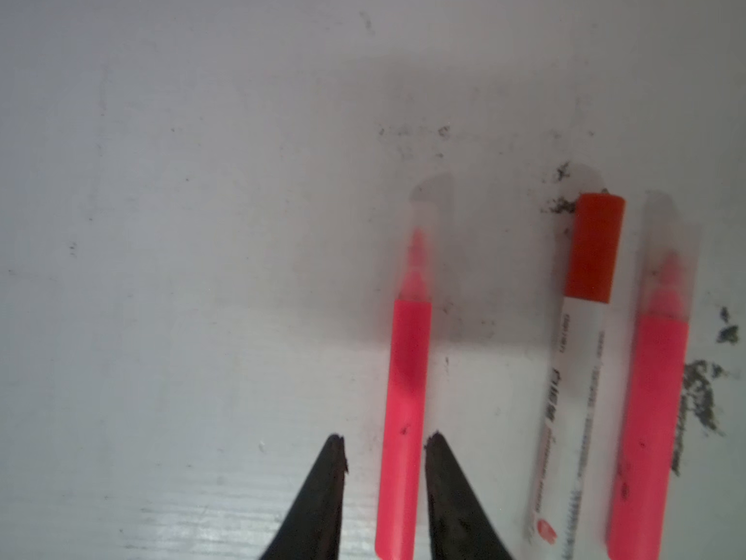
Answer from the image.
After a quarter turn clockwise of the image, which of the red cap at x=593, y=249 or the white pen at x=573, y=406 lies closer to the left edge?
the white pen

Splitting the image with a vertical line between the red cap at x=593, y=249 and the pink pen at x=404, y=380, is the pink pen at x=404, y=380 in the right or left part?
left

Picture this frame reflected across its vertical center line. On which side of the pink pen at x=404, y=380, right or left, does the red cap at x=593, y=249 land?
left

